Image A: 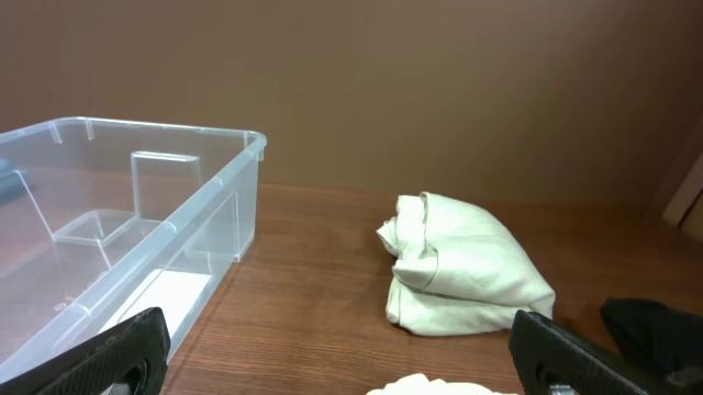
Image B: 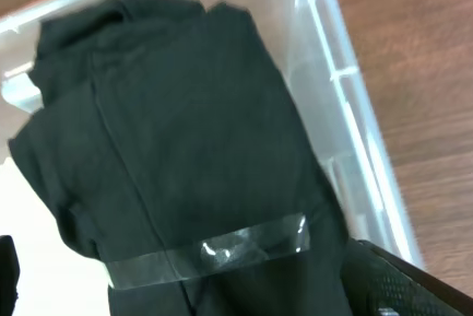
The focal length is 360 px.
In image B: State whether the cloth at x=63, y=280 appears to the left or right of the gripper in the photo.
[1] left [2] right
1
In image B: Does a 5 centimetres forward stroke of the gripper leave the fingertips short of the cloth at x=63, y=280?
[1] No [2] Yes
2
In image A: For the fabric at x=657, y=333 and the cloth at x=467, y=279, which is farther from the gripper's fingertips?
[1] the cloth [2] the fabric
2
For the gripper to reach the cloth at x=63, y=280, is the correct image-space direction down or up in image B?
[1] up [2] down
2
